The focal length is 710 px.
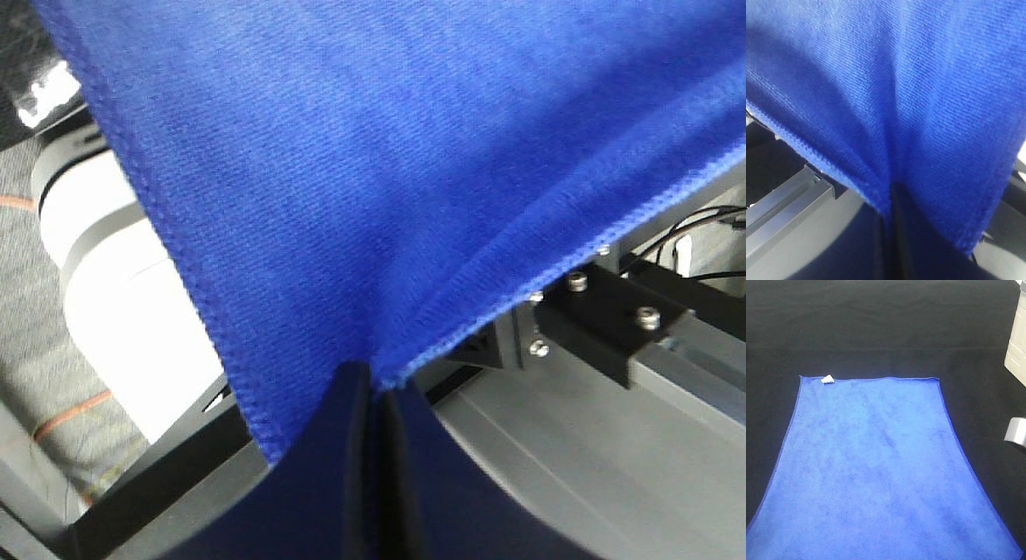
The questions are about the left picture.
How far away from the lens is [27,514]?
9.65 inches

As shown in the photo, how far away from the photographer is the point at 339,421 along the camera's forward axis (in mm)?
94

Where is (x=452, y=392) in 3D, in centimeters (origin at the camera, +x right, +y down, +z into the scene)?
(4.8, 6.9, 41.9)

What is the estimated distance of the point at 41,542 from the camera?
0.819ft

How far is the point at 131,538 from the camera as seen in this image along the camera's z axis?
11.37 inches

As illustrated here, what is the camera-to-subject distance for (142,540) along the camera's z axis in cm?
29.0

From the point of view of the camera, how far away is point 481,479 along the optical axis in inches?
3.18

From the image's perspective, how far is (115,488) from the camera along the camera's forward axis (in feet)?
0.95

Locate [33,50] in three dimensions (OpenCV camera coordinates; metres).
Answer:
(-0.100, -0.066, 0.212)

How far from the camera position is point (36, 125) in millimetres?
223

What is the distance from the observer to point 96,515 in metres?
0.28

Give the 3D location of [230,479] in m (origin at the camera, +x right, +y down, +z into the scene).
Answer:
(-0.061, 0.088, 0.309)
